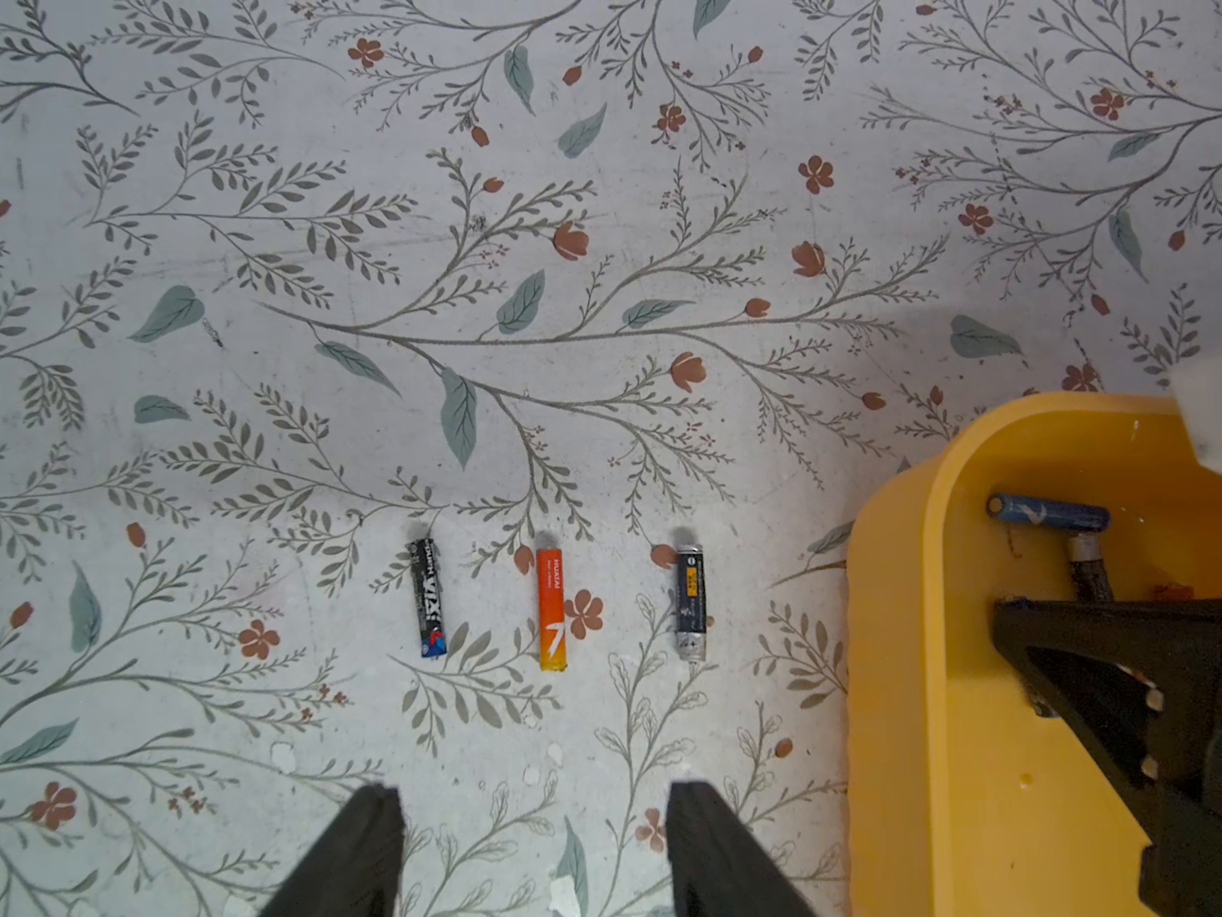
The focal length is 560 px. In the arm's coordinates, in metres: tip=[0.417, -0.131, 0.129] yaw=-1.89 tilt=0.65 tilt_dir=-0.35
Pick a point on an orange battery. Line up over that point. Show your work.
Orange battery: pixel (550, 568)
Going straight down, the gripper lands at: (543, 694)
Offset right in the image ≈ 0.002 m
Offset up in the image ≈ 0.045 m
Image right, in the arm's axes = (cos(yaw), sin(yaw)) = (cos(-1.89), sin(-1.89)) = (-0.314, -0.949)
Image up, in the arm's axes = (-sin(yaw), cos(yaw)) = (0.949, -0.314)
Move = offset right × image right + offset up × image up = 0.002 × (-0.314, -0.949) + 0.045 × (0.949, -0.314) = (0.042, -0.016) m
Target = tip + move = (0.417, -0.131) + (0.042, -0.016) = (0.459, -0.147) m
Distance to move = √(0.042² + (-0.016)²) = 0.045 m
Lined up before the move (within 0.02 m)? 0.045 ≥ 0.02, so no
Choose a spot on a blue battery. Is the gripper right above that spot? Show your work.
Blue battery: pixel (1018, 509)
Going straight down, the gripper lands at: (543, 694)
Offset right in the image ≈ 0.186 m
Offset up in the image ≈ 0.067 m
Image right, in the arm's axes = (cos(yaw), sin(yaw)) = (cos(-1.89), sin(-1.89)) = (-0.314, -0.949)
Image up, in the arm's axes = (-sin(yaw), cos(yaw)) = (0.949, -0.314)
Move = offset right × image right + offset up × image up = 0.186 × (-0.314, -0.949) + 0.067 × (0.949, -0.314) = (0.005, -0.198) m
Target = tip + move = (0.417, -0.131) + (0.005, -0.198) = (0.422, -0.329) m
Distance to move = √(0.005² + (-0.198)²) = 0.198 m
Lined up (within 0.02 m)? 0.198 ≥ 0.02, so no
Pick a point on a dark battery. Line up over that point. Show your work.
Dark battery: pixel (423, 551)
Going straight down, the gripper lands at: (543, 694)
Offset right in the image ≈ -0.046 m
Offset up in the image ≈ 0.051 m
Image right, in the arm's axes = (cos(yaw), sin(yaw)) = (cos(-1.89), sin(-1.89)) = (-0.314, -0.949)
Image up, in the arm's axes = (-sin(yaw), cos(yaw)) = (0.949, -0.314)
Move = offset right × image right + offset up × image up = -0.046 × (-0.314, -0.949) + 0.051 × (0.949, -0.314) = (0.063, 0.028) m
Target = tip + move = (0.417, -0.131) + (0.063, 0.028) = (0.480, -0.103) m
Distance to move = √(0.063² + 0.028²) = 0.069 m
Lined up before the move (within 0.02 m)? 0.069 ≥ 0.02, so no
